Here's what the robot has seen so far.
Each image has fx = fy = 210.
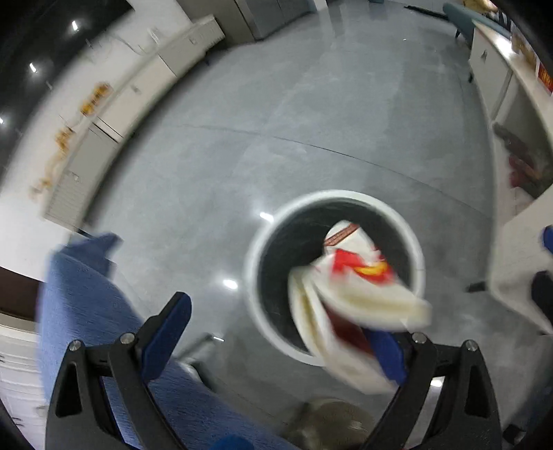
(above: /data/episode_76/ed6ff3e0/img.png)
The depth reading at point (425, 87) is 0.59 m.
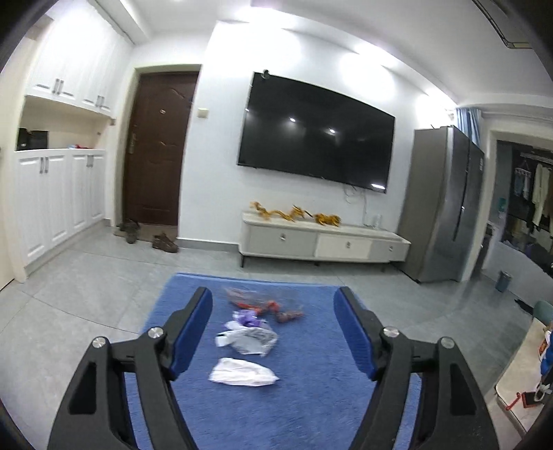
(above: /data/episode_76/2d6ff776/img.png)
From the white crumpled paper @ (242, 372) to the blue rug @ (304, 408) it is 0.13 m.
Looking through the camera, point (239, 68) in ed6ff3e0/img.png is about 1.04 m away.
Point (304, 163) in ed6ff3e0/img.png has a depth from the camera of 0.64 m.
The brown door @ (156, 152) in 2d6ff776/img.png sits 2.15 m from the camera.
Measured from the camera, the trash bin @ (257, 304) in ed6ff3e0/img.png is 0.29 m away.
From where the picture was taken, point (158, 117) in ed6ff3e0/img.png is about 1.13 m away.
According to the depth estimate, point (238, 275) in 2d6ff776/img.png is 1.65 m from the camera.
